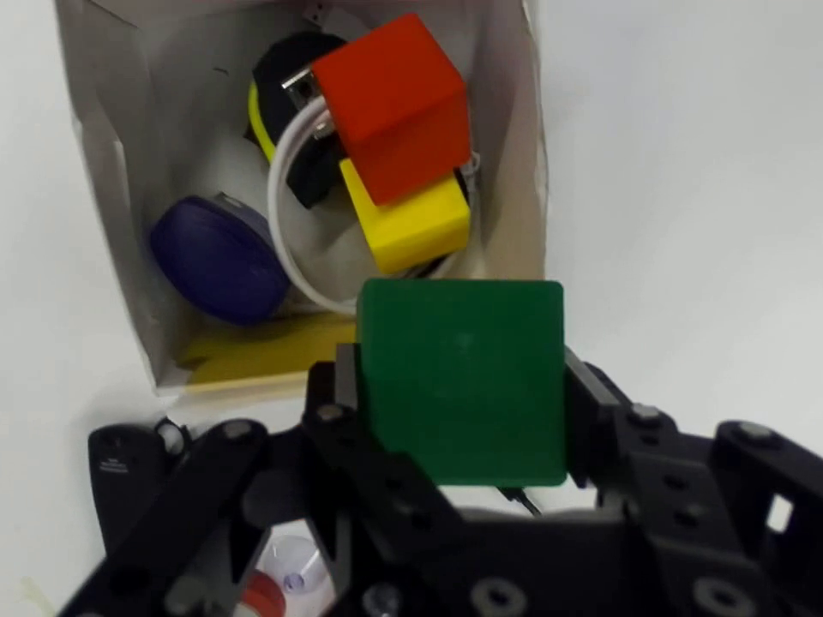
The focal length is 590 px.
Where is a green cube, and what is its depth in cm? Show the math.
Position in the image: (464, 385)
Endpoints: (462, 280), (462, 485)
Size in pixels = 485 - 280 = 205 px
Actual size ~ 5.1 cm
Distance from the camera = focal length * actual size / size in pixels = 590 * 5.1 / 205 = 14.7 cm
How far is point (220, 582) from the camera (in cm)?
9.6
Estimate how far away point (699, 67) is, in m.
0.316
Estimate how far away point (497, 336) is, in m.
0.149
